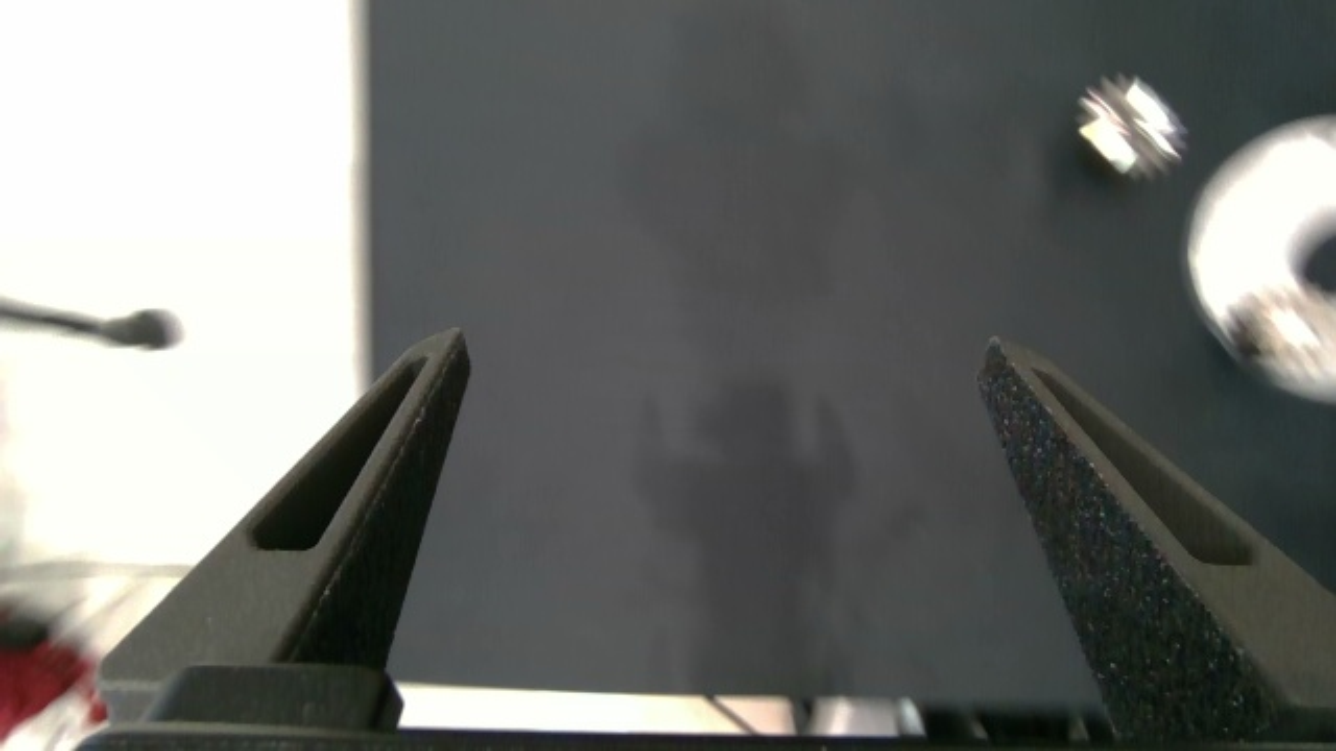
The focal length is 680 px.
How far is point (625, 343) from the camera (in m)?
0.427
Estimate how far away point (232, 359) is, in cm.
117.5
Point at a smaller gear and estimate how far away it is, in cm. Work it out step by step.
Pixel: (1130, 126)
Opposite edges: (1091, 88), (1168, 165)
Size in the image = √((1168 − 1091)² + (165 − 88)²) = 109 px
Real size ≈ 6.1 cm
Distance from the camera = focal length × real size / size in the image = 680 × 6.1 / 109 = 38.1 cm
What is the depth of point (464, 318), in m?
0.440
